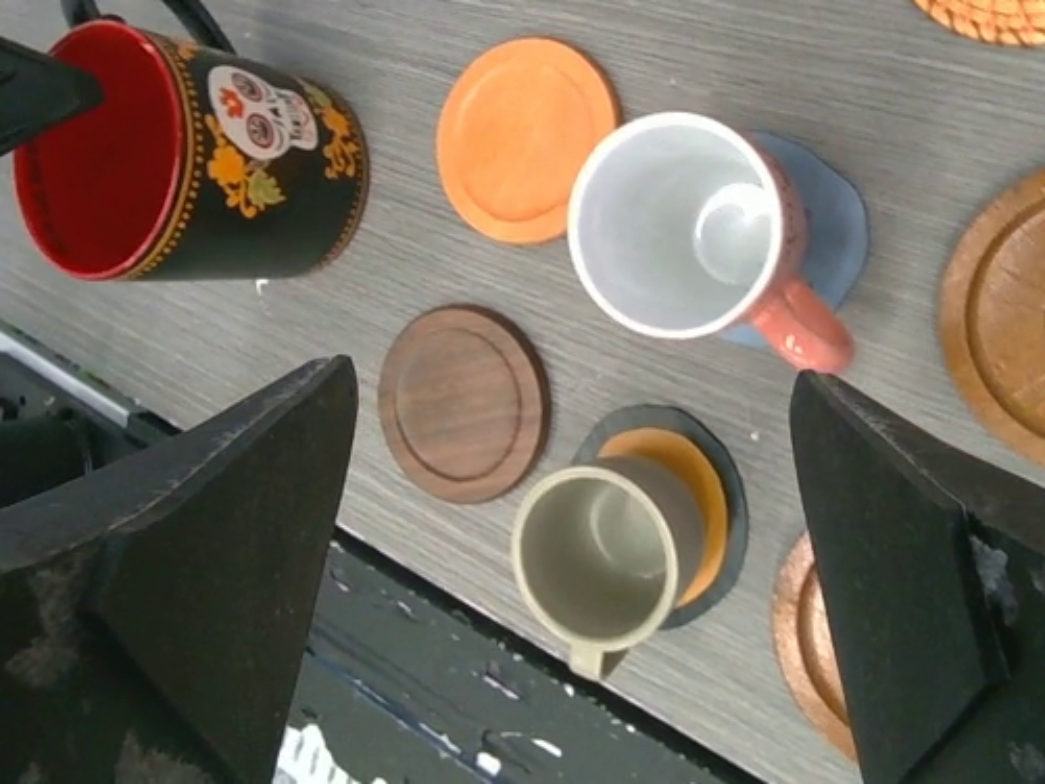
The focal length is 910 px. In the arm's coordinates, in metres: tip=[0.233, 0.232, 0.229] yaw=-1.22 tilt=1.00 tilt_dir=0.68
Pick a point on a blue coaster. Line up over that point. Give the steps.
Blue coaster: at (833, 201)
Going straight down, the gripper lands at: (835, 352)
Error right in the picture ≈ 0.001 m
Error up in the picture ≈ 0.057 m
Picture right, in the arm's axes = (cos(yaw), sin(yaw)) = (cos(-1.22), sin(-1.22)) = (0.344, -0.939)
Picture up, in the arm's axes = (-sin(yaw), cos(yaw)) = (0.939, 0.344)
Move = error right × picture right + error up × picture up = 0.001 × (0.344, -0.939) + 0.057 × (0.939, 0.344) = (0.054, 0.019) m
Goal = tip + move = (0.233, 0.232) + (0.054, 0.019) = (0.287, 0.251) m
Distance to move = √(0.054² + 0.019²) = 0.057 m
Lined up to begin with (within 0.02 m)? 0.057 ≥ 0.02, so no
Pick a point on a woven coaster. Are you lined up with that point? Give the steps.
Woven coaster: at (1004, 1)
Going straight down, the gripper lands at: (835, 352)
Error right in the picture ≈ 0.061 m
Error up in the picture ≈ 0.123 m
Picture right, in the arm's axes = (cos(yaw), sin(yaw)) = (cos(-1.22), sin(-1.22)) = (0.344, -0.939)
Picture up, in the arm's axes = (-sin(yaw), cos(yaw)) = (0.939, 0.344)
Move = error right × picture right + error up × picture up = 0.061 × (0.344, -0.939) + 0.123 × (0.939, 0.344) = (0.136, -0.015) m
Goal = tip + move = (0.233, 0.232) + (0.136, -0.015) = (0.369, 0.217) m
Distance to move = √(0.136² + (-0.015)²) = 0.137 m
Lined up (within 0.02 m)? 0.137 ≥ 0.02, so no
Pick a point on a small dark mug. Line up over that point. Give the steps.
Small dark mug: at (199, 180)
Going straight down, the gripper lands at: (835, 352)
Error right in the picture ≈ -0.219 m
Error up in the picture ≈ 0.065 m
Picture right, in the arm's axes = (cos(yaw), sin(yaw)) = (cos(-1.22), sin(-1.22)) = (0.344, -0.939)
Picture up, in the arm's axes = (-sin(yaw), cos(yaw)) = (0.939, 0.344)
Move = error right × picture right + error up × picture up = -0.219 × (0.344, -0.939) + 0.065 × (0.939, 0.344) = (-0.014, 0.228) m
Goal = tip + move = (0.233, 0.232) + (-0.014, 0.228) = (0.219, 0.460) m
Distance to move = √((-0.014)² + 0.228²) = 0.228 m
Lined up to begin with (within 0.02 m)? 0.228 ≥ 0.02, so no
